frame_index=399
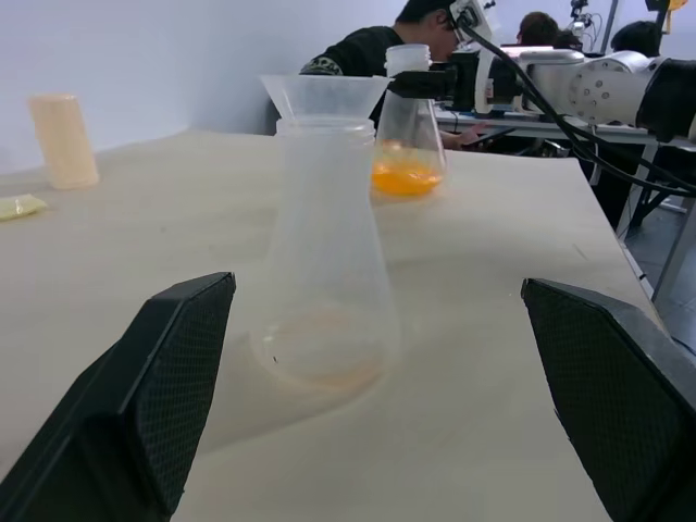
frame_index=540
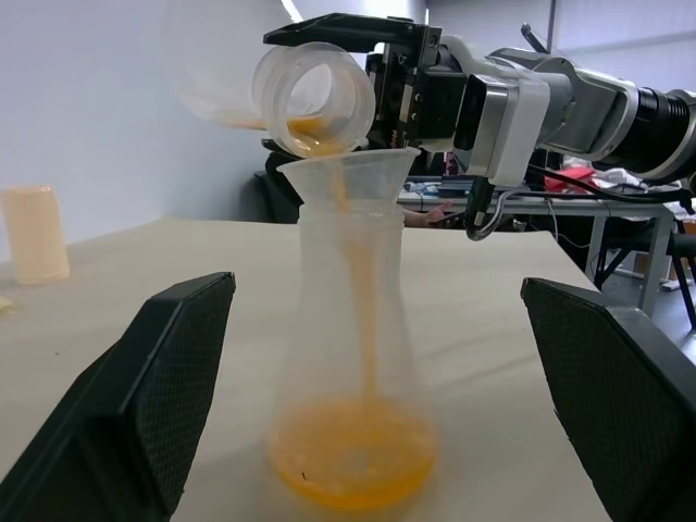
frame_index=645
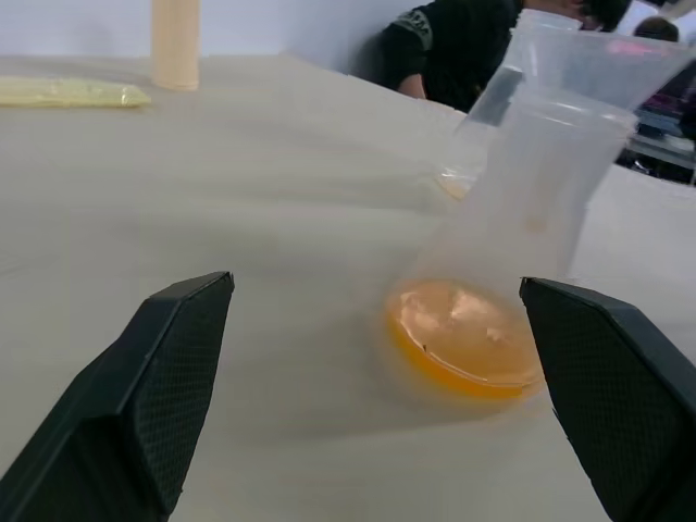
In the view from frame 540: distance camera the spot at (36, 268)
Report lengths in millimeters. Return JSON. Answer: {"value_mm": 525}
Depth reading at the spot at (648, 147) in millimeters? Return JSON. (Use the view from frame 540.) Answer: {"value_mm": 292}
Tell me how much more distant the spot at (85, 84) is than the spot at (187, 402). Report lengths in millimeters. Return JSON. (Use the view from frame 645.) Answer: {"value_mm": 353}
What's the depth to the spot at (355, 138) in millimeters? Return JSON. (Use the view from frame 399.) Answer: {"value_mm": 174}
